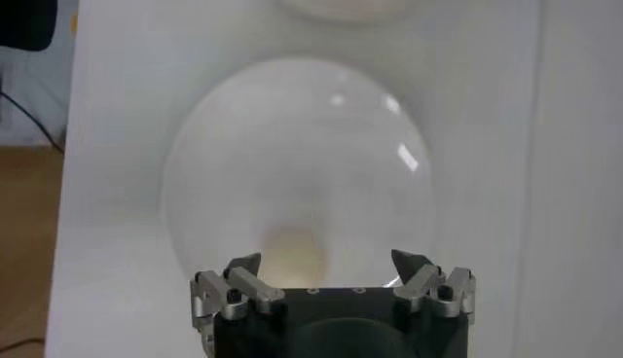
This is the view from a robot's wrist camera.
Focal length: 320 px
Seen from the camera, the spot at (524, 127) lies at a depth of 46.9 cm.
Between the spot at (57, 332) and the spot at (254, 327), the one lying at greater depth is the spot at (57, 332).
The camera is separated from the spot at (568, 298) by 49.8 cm.
